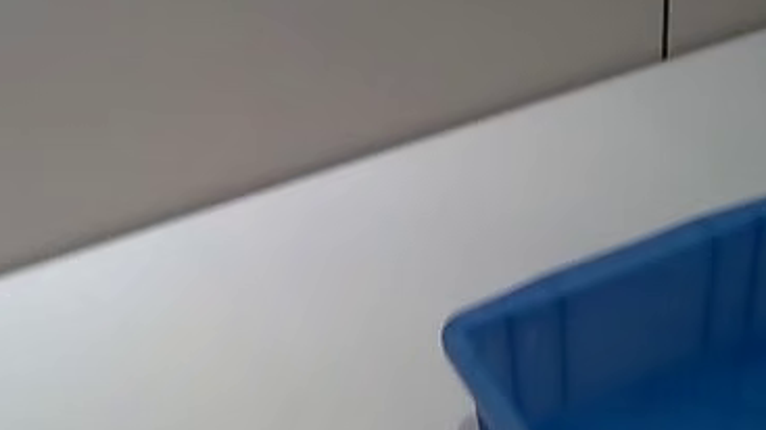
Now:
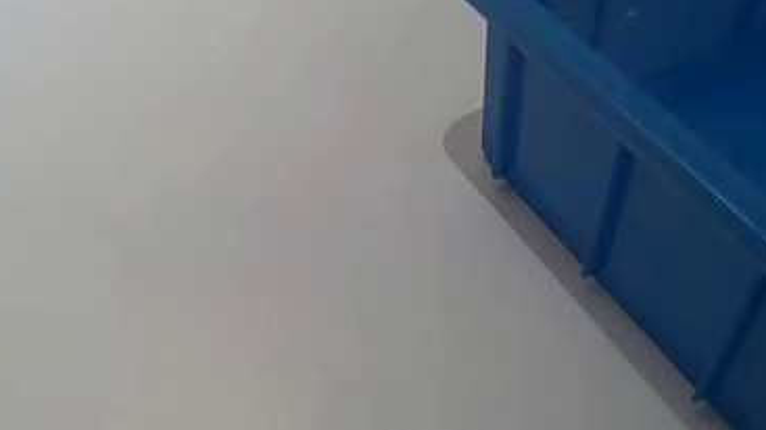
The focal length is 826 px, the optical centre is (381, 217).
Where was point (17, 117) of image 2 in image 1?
[165, 397]
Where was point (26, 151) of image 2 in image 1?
[167, 425]
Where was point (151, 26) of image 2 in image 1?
[264, 322]
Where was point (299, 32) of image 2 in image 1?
[368, 330]
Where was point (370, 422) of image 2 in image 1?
out of view
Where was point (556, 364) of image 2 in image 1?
out of view
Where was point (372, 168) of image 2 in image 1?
out of view
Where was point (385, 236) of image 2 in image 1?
out of view
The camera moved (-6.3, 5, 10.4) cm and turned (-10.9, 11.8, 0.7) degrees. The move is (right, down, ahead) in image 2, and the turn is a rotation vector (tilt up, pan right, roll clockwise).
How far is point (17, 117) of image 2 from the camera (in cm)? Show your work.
Match in image 1: (165, 397)
Lens distortion: small
Corrected for the turn = (165, 397) rotated by (10.9, -11.8, -0.7) degrees = (-21, 248)
Parallax in y = 248 - 117 = 131 px
Pixels from centre = 248 - 217 = 31 px
Depth = (focal length · move down - pixels from centre · move ahead) / parallax = (826 · 5 - 31 · 10.4) / 131 = (4130 - 322.4) / 131 = 3807.6 / 131 = 29.1 cm
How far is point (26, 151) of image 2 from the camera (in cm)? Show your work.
Match in image 1: (167, 425)
Lens distortion: small
Corrected for the turn = (167, 425) rotated by (10.9, -11.8, -0.7) degrees = (-16, 277)
Parallax in y = 277 - 151 = 126 px
Pixels from centre = 277 - 217 = 60 px
Depth = (focal length · move down - pixels from centre · move ahead) / parallax = (826 · 5 - 60 · 10.4) / 126 = (4130 - 624) / 126 = 3506 / 126 = 27.8 cm
